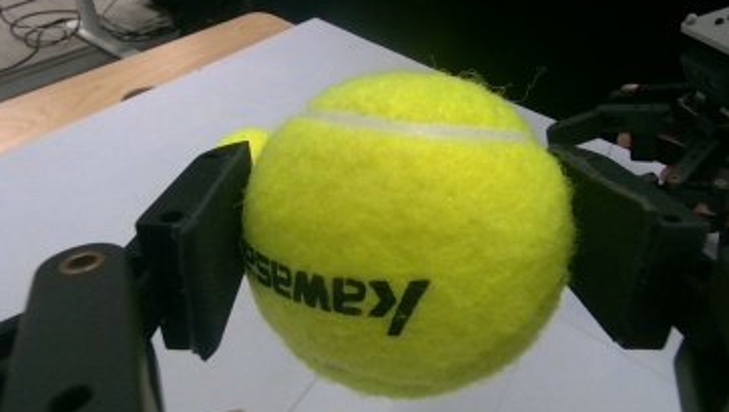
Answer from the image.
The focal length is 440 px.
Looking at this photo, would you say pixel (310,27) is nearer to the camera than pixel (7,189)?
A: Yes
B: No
B
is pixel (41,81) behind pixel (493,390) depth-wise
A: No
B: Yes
B
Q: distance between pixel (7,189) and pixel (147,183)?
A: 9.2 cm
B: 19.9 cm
A
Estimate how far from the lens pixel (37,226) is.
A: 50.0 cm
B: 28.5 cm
B
